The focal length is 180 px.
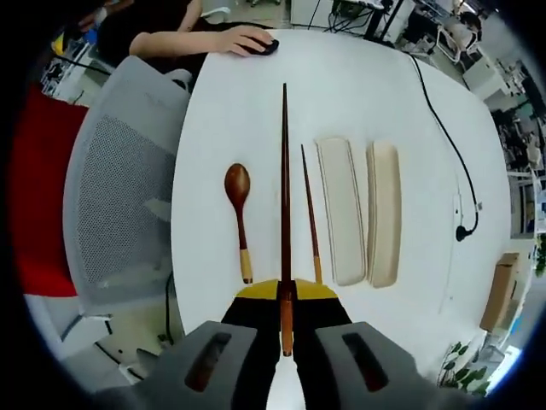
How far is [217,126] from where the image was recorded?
28.5cm

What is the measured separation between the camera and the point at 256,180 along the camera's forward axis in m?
0.273

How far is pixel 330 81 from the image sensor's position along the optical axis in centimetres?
29.5

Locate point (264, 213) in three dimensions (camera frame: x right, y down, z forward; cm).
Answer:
(-2.3, 1.9, 26.7)

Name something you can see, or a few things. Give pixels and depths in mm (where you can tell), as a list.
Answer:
- cutlery case (339, 209): 266 mm
- dark chopstick (286, 179)
- white desk (358, 94): 291 mm
- wooden spoon (238, 213): 261 mm

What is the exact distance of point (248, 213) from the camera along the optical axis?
26.7cm

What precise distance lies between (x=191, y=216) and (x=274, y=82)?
286mm

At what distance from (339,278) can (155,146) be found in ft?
1.333

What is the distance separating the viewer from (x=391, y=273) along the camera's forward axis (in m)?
0.234

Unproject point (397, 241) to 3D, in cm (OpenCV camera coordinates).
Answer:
(18.7, 6.6, 24.2)

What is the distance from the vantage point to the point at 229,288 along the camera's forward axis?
25.4 cm

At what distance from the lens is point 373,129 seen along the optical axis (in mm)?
282

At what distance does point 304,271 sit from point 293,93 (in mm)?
305

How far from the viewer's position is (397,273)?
0.232 meters

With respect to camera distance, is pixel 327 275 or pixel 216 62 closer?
pixel 327 275

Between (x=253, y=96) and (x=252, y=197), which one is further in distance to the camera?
(x=253, y=96)

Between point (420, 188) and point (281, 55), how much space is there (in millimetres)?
398
